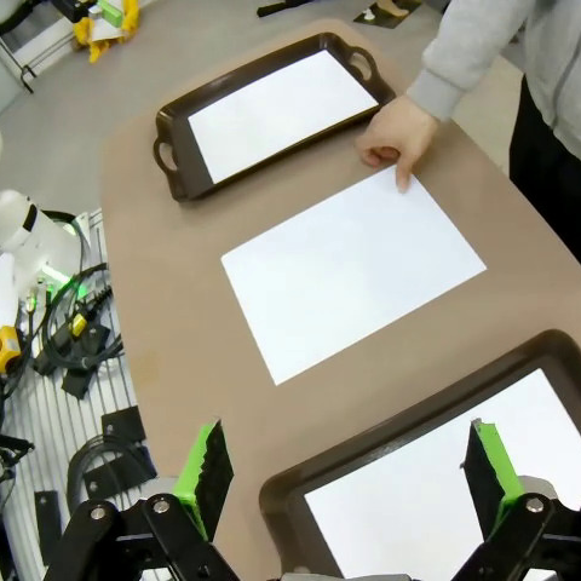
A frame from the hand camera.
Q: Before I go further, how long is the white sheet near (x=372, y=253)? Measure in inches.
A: 10 inches.
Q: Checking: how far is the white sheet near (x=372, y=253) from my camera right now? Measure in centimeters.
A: 50 centimeters.
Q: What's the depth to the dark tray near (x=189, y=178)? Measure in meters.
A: 0.61 meters.
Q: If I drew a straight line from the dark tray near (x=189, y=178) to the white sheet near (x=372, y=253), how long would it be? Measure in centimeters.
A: 30 centimeters.
